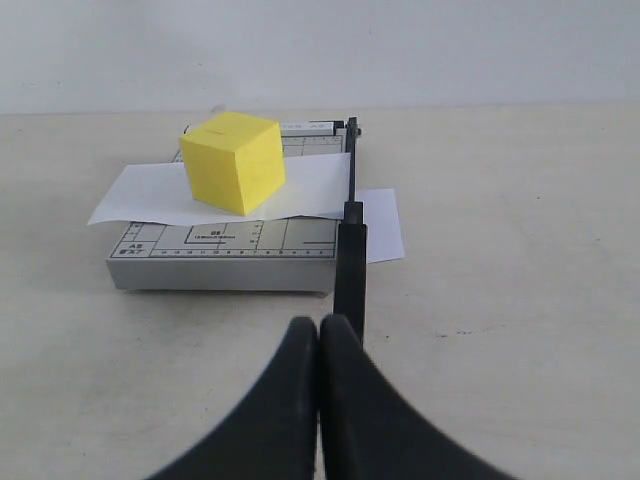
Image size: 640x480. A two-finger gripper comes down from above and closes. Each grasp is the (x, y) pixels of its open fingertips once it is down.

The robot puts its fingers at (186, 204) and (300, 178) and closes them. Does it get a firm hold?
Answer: No

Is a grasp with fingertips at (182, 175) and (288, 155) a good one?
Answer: Yes

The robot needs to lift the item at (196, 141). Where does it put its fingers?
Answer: [[182, 173], [287, 153]]

